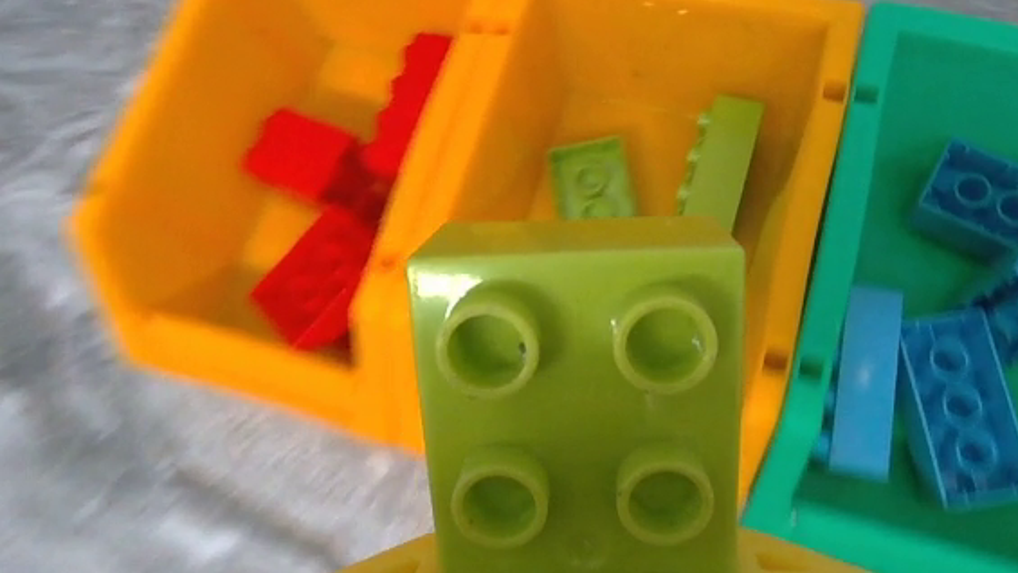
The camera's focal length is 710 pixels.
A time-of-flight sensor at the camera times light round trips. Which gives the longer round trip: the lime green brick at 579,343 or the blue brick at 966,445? the blue brick
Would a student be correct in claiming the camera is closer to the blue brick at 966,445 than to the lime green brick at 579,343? no
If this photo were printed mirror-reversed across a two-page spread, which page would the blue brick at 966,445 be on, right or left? left
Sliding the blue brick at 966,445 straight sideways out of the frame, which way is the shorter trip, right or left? right
